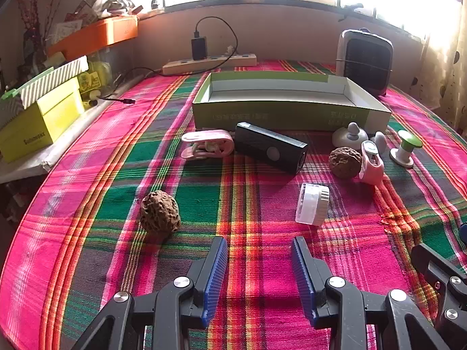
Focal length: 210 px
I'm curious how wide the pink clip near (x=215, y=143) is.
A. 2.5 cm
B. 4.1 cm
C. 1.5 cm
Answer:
A
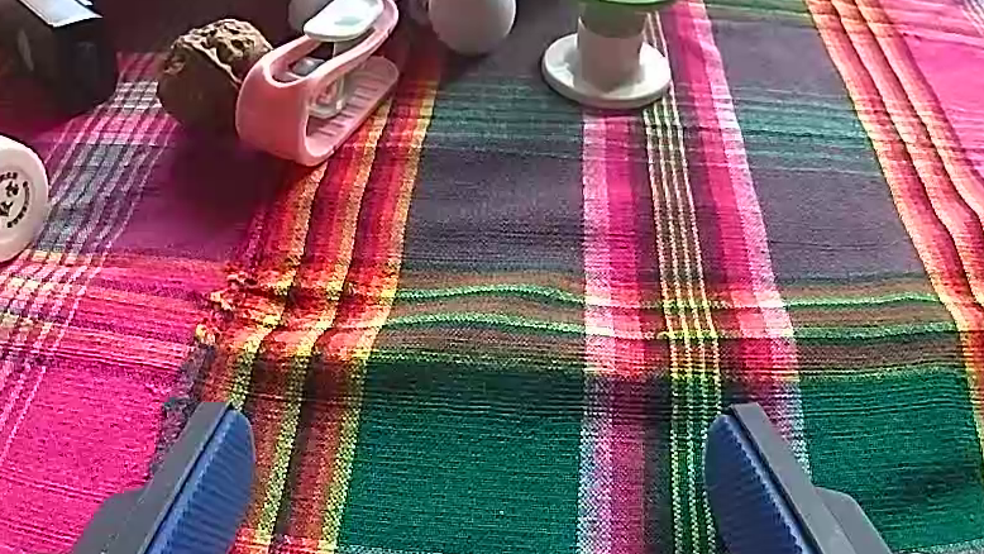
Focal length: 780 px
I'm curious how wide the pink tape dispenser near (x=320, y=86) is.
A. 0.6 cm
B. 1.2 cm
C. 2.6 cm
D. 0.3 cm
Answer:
C
